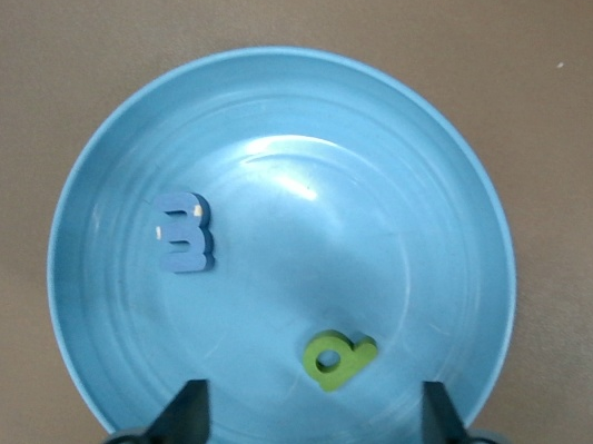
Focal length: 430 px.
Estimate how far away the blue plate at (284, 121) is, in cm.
17.9
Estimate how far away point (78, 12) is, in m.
0.20
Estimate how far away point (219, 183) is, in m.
0.20
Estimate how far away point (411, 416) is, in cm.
19.6
